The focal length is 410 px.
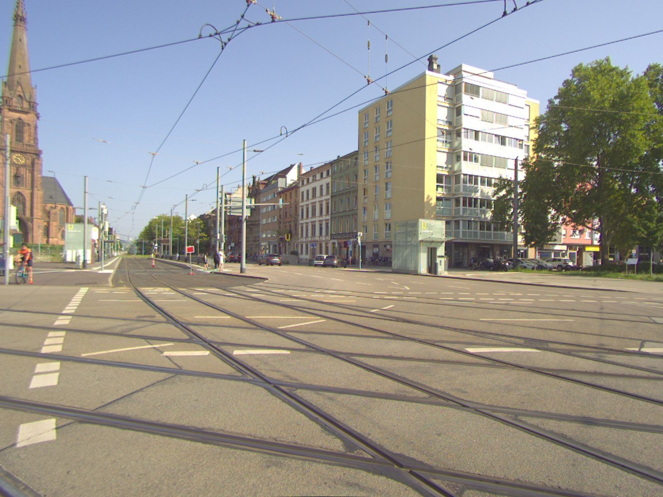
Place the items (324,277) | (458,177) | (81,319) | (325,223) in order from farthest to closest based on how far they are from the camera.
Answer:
(325,223), (458,177), (324,277), (81,319)

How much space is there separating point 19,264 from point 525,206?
135ft

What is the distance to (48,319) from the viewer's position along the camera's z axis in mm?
8147

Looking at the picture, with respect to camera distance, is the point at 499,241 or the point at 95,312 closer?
the point at 95,312

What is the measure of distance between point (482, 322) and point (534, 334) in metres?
1.23

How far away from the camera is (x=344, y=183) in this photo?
66.7 meters

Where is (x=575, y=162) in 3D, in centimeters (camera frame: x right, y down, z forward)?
(2262, -767, 3825)

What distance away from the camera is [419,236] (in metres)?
32.6

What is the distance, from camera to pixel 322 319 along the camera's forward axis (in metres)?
8.92

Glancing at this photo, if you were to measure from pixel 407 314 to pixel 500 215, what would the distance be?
37.1 metres

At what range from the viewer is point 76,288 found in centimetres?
1445

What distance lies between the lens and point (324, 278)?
2199 cm

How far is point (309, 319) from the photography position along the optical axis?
8888mm

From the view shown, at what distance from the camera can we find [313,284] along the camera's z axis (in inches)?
714

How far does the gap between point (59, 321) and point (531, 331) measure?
9319mm

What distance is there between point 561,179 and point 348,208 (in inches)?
1209

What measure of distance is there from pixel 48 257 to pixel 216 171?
29.8 metres

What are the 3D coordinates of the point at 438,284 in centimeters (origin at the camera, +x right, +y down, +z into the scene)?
(485, 156, 1857)

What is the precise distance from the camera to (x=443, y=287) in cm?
1734

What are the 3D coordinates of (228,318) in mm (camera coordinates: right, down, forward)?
(-2270, 1478, 8946)

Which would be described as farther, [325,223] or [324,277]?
[325,223]

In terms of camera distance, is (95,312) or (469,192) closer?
(95,312)

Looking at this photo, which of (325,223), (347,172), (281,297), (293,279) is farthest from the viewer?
(325,223)
